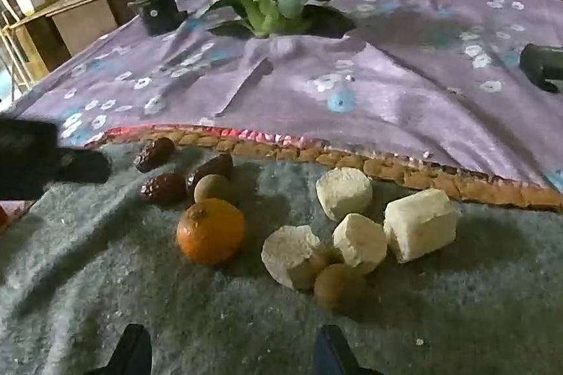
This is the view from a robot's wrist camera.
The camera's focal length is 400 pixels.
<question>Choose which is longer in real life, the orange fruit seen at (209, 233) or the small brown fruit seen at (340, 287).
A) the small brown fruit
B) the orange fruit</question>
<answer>B) the orange fruit</answer>
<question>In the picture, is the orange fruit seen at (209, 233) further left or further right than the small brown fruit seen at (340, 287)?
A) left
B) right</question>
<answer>A) left</answer>
